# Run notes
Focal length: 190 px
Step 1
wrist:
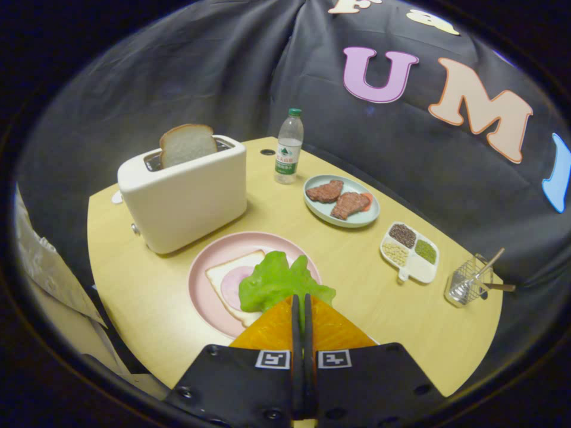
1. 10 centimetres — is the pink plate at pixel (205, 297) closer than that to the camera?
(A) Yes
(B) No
B
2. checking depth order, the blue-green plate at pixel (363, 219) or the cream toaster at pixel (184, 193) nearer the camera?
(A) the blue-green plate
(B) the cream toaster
B
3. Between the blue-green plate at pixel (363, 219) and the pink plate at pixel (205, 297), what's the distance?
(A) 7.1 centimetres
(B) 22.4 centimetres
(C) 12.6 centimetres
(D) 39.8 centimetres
D
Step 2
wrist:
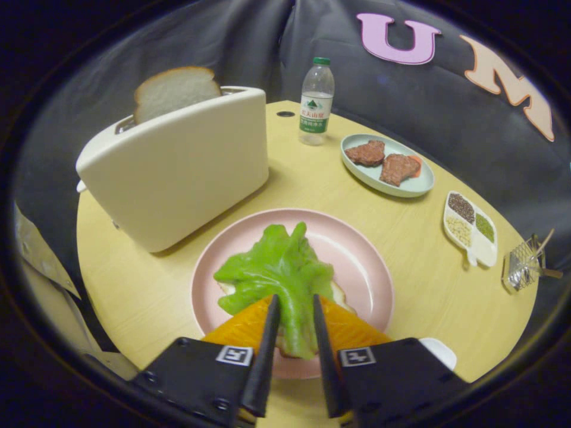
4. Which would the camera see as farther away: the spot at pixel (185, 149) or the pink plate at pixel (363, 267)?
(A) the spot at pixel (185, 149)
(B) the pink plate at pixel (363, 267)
B
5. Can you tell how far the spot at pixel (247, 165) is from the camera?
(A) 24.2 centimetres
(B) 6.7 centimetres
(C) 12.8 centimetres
A
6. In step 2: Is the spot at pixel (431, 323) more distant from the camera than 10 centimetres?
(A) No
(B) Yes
B
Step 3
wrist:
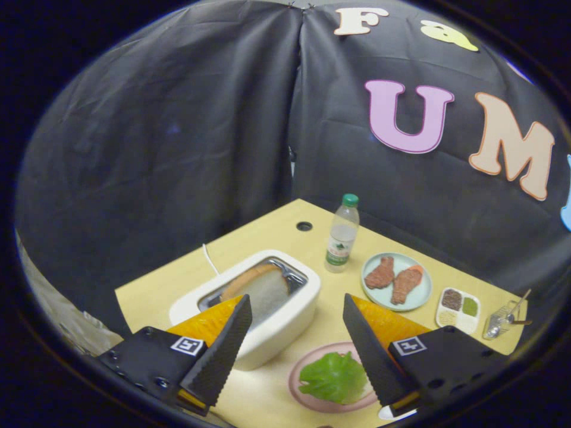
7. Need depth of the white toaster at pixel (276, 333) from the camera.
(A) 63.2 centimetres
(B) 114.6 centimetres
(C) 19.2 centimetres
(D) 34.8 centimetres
C
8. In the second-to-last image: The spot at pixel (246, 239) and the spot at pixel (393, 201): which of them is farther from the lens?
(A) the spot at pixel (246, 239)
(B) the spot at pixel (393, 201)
B
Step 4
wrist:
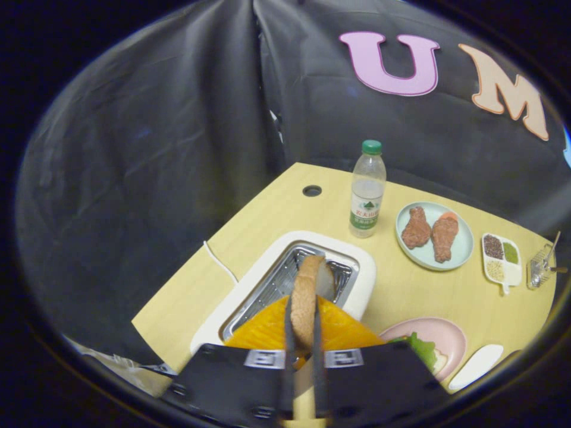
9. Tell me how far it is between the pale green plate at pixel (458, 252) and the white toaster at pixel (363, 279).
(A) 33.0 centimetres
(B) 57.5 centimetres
A
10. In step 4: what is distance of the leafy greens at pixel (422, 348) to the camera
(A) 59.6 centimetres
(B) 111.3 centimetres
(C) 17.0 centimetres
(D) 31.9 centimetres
C
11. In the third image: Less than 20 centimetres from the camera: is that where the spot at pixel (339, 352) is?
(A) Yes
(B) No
B
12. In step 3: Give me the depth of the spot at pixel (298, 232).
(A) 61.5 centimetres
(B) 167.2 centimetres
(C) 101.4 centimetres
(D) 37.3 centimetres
A
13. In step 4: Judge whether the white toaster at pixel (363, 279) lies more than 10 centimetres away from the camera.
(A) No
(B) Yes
B
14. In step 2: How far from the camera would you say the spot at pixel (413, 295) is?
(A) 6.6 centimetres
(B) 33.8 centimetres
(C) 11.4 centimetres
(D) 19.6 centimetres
D
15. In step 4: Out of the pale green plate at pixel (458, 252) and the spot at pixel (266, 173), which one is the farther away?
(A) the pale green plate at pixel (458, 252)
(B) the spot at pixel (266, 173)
B
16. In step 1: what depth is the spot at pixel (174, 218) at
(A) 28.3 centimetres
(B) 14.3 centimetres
A
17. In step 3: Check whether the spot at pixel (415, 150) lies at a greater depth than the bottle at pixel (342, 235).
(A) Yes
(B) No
A
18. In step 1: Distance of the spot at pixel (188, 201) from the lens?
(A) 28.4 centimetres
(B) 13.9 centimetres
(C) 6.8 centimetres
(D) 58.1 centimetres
A
